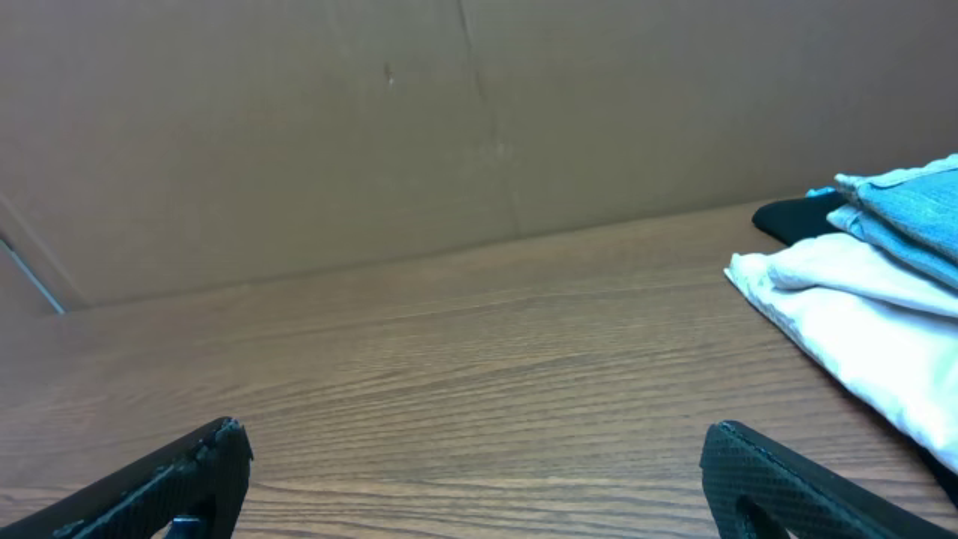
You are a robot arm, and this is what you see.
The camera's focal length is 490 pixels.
Operator: If the shorts at pixel <913, 210> were nudged toward the picture's centre line, which way would it travel, right or left?
(A) left
(B) right
Robot: (A)
Operator: If you had to point to where the shorts at pixel <913, 210> isn't, would you point right or left of centre?
(A) left
(B) right
Robot: (A)
Operator: Where should a robot be, right or left of the beige garment at pixel <867, 306>, to push it away from the side edge of the picture it's nearest?
(A) right
(B) left
Robot: (A)
